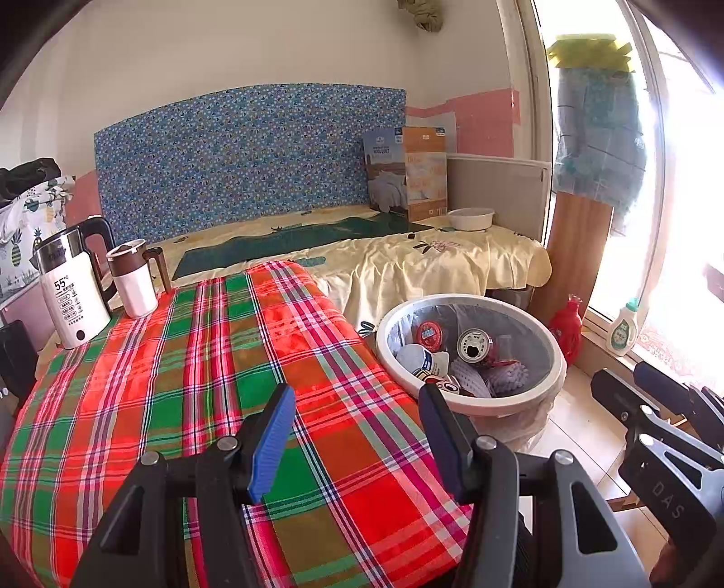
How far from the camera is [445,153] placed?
1.268m

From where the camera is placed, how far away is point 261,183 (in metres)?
1.383

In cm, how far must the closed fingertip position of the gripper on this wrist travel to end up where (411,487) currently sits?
10.5

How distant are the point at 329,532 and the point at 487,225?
4.308ft

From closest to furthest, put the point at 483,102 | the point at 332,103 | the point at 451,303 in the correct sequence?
the point at 451,303 → the point at 483,102 → the point at 332,103

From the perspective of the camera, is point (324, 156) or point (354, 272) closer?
point (354, 272)

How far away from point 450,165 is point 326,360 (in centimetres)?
149.6

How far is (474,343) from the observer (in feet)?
1.176

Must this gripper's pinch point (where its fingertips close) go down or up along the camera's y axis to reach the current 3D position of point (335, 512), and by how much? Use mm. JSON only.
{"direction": "down", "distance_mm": 100}

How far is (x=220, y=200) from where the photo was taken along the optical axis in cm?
133.0

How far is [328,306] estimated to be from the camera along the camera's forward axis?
41.7 centimetres

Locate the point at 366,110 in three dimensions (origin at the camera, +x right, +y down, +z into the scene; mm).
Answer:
(49, -1276, 1376)

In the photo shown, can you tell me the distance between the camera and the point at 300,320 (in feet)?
1.244

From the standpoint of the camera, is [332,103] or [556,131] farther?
[332,103]

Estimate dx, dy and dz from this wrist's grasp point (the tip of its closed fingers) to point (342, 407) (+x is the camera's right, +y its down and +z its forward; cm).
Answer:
(-1.5, 4.8, 11.2)

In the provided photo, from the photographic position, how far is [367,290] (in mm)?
762

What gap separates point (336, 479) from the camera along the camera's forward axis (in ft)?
0.592

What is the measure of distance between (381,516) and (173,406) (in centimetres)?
23.0

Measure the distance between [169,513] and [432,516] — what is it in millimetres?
166

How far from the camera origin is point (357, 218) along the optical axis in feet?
4.693

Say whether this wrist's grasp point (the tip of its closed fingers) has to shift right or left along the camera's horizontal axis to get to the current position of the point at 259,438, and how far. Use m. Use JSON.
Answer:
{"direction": "left", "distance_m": 0.032}

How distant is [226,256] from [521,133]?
1456 mm

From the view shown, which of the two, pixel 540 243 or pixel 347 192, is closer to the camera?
pixel 540 243

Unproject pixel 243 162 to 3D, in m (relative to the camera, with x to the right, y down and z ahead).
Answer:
(-0.641, -0.857, 1.283)

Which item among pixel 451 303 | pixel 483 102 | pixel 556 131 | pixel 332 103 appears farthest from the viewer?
pixel 332 103

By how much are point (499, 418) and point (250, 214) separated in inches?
62.17

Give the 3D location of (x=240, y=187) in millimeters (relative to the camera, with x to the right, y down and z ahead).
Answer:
(-667, -727, 1342)
